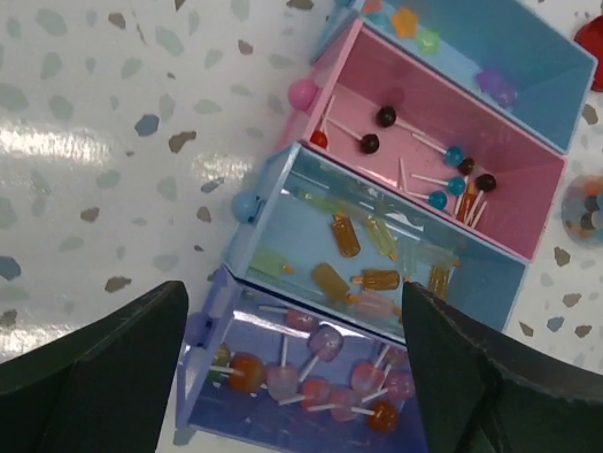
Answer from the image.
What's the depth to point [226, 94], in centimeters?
Around 29.2 cm.
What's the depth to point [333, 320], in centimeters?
Around 24.5 cm.
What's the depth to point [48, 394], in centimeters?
Around 7.4 cm.
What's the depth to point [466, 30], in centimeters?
Around 31.1 cm.
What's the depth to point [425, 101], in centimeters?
Around 28.7 cm.
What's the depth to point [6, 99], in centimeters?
Around 25.8 cm.
